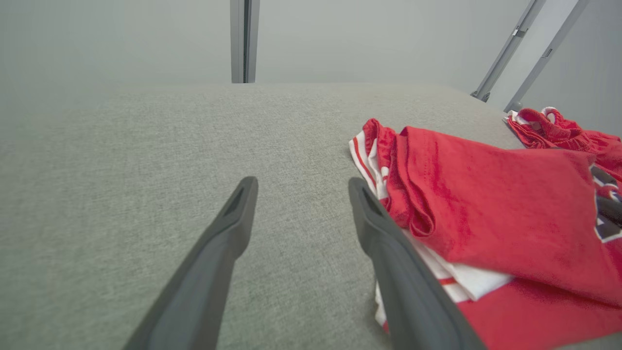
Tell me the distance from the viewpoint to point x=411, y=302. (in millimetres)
57 mm
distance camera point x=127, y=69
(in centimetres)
49.9 cm
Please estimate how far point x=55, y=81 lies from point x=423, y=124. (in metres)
0.686 m
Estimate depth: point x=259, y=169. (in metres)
0.183 m
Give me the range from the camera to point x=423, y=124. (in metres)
0.289 m
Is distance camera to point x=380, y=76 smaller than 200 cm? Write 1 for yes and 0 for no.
1
